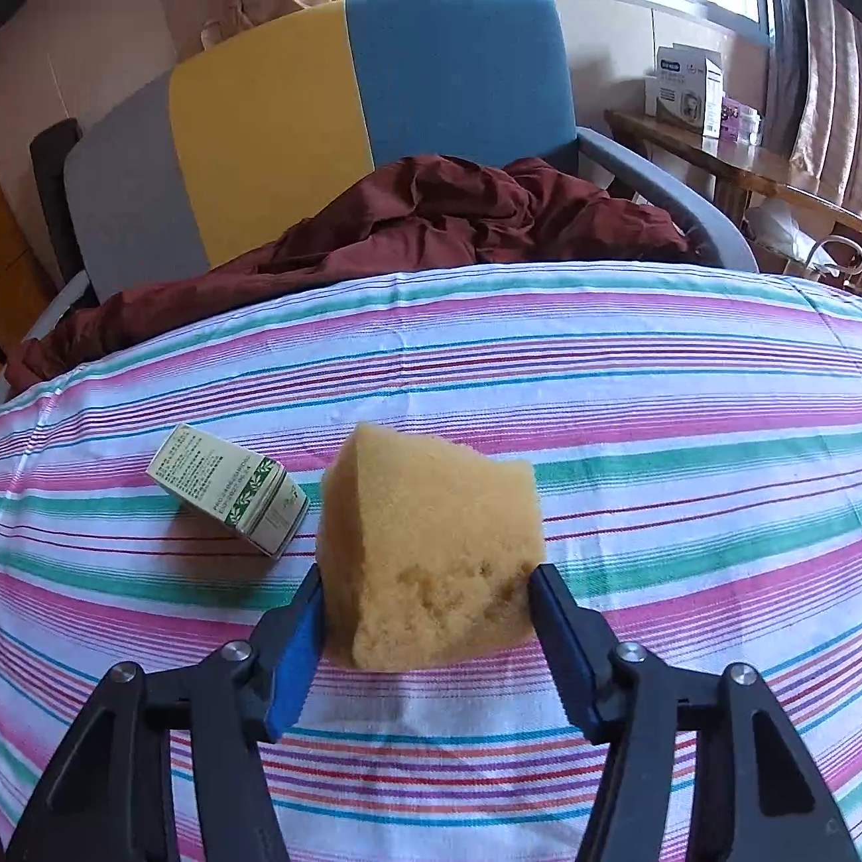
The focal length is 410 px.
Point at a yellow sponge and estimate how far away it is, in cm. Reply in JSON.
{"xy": [431, 550], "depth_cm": 9.7}
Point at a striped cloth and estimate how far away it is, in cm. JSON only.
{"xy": [706, 464], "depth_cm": 15.0}
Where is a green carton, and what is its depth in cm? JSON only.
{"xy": [232, 498], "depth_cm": 13.7}
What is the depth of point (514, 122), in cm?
51.4
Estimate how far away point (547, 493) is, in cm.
15.6
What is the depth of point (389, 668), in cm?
9.2
